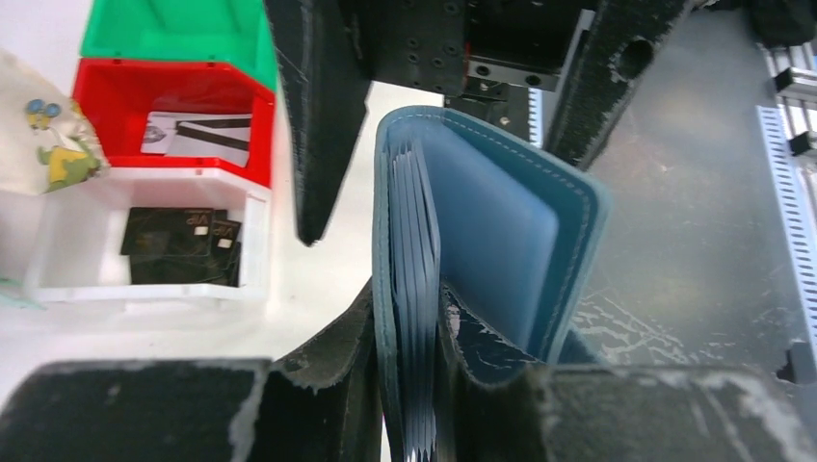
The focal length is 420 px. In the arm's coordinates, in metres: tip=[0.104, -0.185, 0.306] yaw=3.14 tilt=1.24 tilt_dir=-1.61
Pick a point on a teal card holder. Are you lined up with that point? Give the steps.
Teal card holder: at (491, 221)
Spot straight below the gripper: (409, 284)
Gap right in the picture ≈ 0.020 m
Gap up in the picture ≈ 0.008 m
Picture right, in the arm's axes = (cos(yaw), sin(yaw)) = (cos(3.14), sin(3.14)) = (-1.000, 0.002)
Picture up, in the arm's axes = (-sin(yaw), cos(yaw)) = (-0.002, -1.000)
Move = gap right · picture right + gap up · picture up = 0.020 · (-1.000, 0.002) + 0.008 · (-0.002, -1.000) = (-0.020, -0.008) m
New position = tip + move = (0.104, -0.185) + (-0.020, -0.008) = (0.084, -0.193) m
Length of the move = √((-0.020)² + (-0.008)²) = 0.022 m
Lined up (within 0.02 m)? 0.022 ≥ 0.02, so no
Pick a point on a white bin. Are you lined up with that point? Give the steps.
White bin: at (59, 242)
Spot straight below the gripper: (409, 284)
Gap right in the picture ≈ -0.286 m
Gap up in the picture ≈ 0.086 m
Picture right, in the arm's axes = (cos(yaw), sin(yaw)) = (cos(3.14), sin(3.14)) = (-1.000, 0.002)
Picture up, in the arm's axes = (-sin(yaw), cos(yaw)) = (-0.002, -1.000)
Move = gap right · picture right + gap up · picture up = -0.286 · (-1.000, 0.002) + 0.086 · (-0.002, -1.000) = (0.286, -0.087) m
New position = tip + move = (0.104, -0.185) + (0.286, -0.087) = (0.390, -0.272) m
Length of the move = √(0.286² + (-0.087)²) = 0.299 m
Lined up (within 0.02 m)? 0.299 ≥ 0.02, so no
